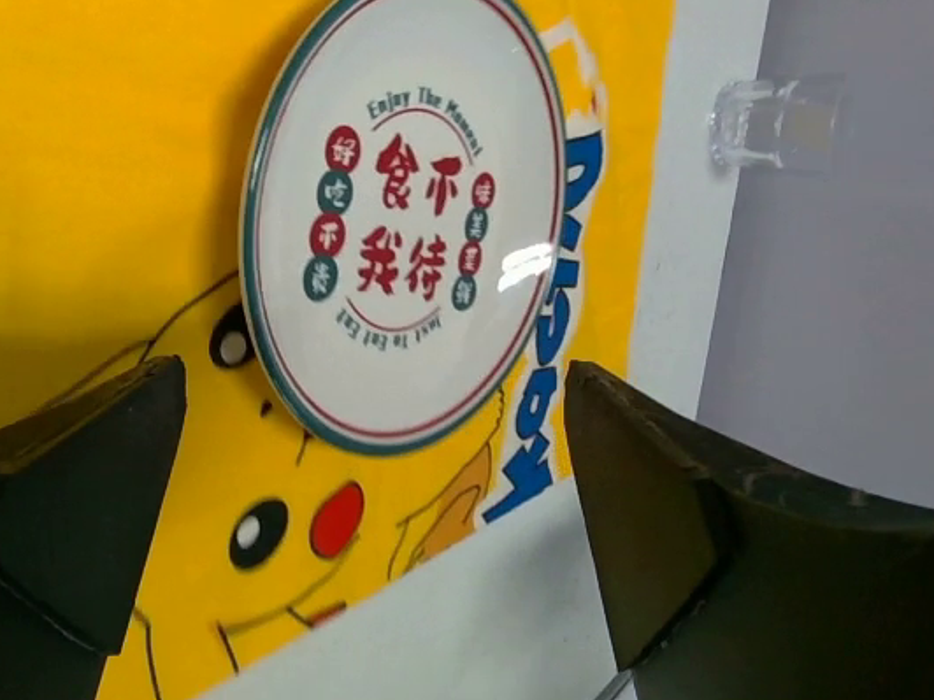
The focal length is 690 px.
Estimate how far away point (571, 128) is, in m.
0.379
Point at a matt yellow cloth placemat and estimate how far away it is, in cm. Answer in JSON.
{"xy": [58, 100], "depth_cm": 18.5}
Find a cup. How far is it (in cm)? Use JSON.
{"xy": [776, 123], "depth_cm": 53.4}
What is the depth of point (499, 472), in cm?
40.7
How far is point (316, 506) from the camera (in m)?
0.295
